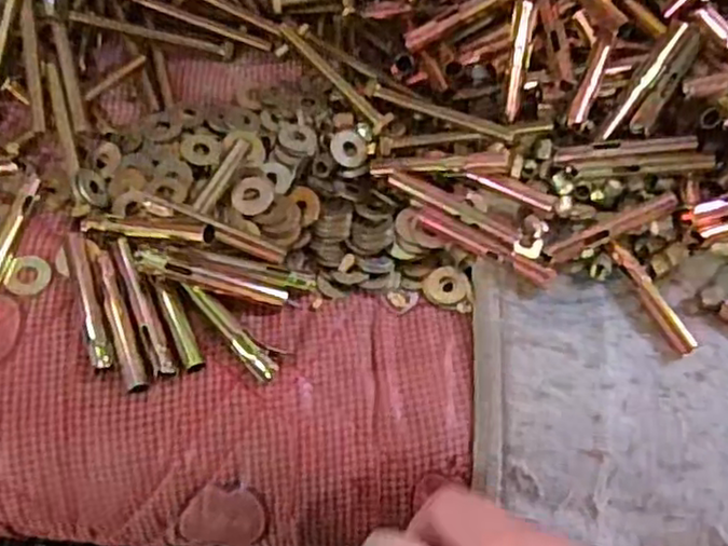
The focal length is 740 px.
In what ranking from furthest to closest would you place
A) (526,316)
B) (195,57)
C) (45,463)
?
(195,57), (526,316), (45,463)

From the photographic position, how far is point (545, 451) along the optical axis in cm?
30.9

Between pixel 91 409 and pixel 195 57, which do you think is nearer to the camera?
pixel 91 409

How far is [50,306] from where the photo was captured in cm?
32.1

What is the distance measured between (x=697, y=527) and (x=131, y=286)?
0.258 metres

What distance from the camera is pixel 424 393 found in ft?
1.058

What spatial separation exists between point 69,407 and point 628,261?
0.253 metres

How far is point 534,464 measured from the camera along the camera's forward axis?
0.308 meters

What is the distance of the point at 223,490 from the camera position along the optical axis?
309 mm

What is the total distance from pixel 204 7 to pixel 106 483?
255 millimetres

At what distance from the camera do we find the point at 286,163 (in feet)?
1.208

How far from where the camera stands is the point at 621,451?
0.313 m

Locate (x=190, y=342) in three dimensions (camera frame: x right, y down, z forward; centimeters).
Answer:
(-7.3, 2.9, 31.4)

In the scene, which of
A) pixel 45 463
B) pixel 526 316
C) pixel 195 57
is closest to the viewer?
pixel 45 463

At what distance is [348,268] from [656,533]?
0.566 feet

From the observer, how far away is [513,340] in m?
0.327

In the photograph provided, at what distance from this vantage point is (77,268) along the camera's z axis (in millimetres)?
328

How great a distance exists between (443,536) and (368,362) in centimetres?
8.7

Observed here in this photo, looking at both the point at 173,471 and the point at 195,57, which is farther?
the point at 195,57

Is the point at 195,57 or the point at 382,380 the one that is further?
the point at 195,57

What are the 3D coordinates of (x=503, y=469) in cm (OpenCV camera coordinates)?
(5.7, 8.1, 30.7)

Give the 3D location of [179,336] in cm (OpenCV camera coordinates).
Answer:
(-7.8, 2.6, 31.4)

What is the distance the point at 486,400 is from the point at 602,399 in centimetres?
4.9
